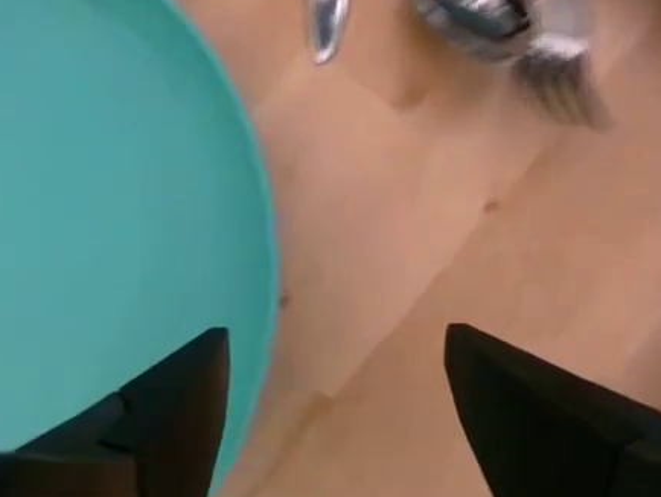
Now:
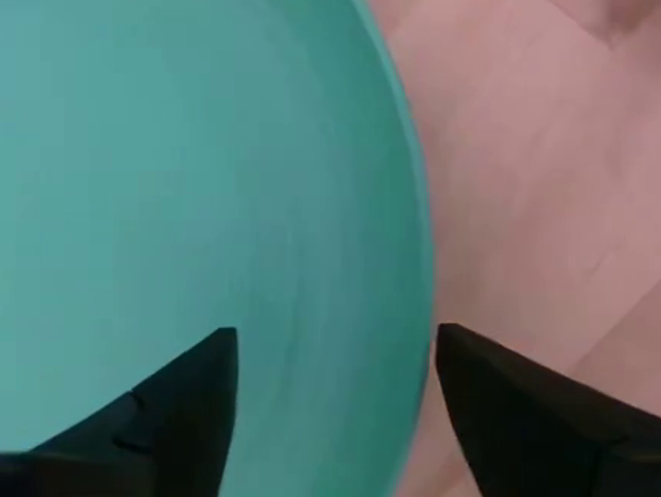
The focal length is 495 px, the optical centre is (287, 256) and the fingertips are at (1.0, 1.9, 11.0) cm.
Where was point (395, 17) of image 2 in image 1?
[257, 96]
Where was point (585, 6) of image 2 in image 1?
[388, 89]
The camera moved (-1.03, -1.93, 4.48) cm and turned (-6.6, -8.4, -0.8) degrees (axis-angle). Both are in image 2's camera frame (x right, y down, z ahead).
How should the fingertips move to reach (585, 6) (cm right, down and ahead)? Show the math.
Same point in image 1: (388, 89)
Lens distortion: small
Corrected for the turn = (388, 89) rotated by (6.6, 8.4, 0.8) degrees = (477, 16)
Parallax in x = 477 - 585 = -108 px
Pixels from centre = 477 - 287 = 190 px
Depth = (focal length * move right - pixels from centre * move ahead) / parallax = (495 * (-1.03) - 190 * 4.48) / (-108) = (-509.85 - 851.2) / (-108) = -1361.05 / (-108) = 12.6 cm
Right of the camera = (x - centre x) * depth / focal length = (585 - 287) * 12.6 / 495 = 7.6 cm
Down from the camera = (y - centre y) * depth / focal length = (6 - 256) * 12.6 / 495 = -6.4 cm
From the fingertips = (right, down, depth) - fingertips = (7.6, -6.4, 12.6) - (1.0, 1.9, 11.0) = (6.6, -8.3, 1.6) cm
Between the fingers? no
